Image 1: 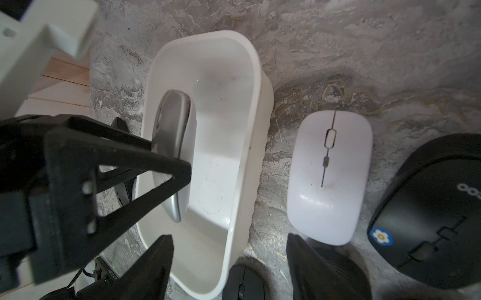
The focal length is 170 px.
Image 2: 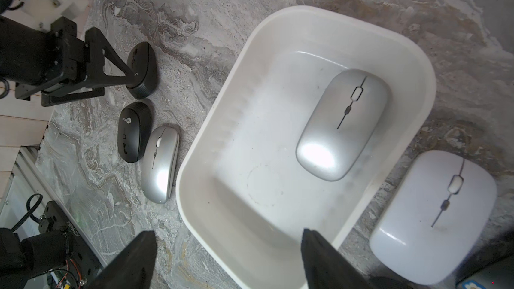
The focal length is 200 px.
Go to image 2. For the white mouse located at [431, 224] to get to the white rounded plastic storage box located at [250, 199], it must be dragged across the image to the left.
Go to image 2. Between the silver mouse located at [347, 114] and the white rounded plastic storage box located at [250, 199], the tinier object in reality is the silver mouse.
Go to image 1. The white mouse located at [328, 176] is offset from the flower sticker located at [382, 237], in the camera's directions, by 3 cm left, 4 cm up and 1 cm forward.
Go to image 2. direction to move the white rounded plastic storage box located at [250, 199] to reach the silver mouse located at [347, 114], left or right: right
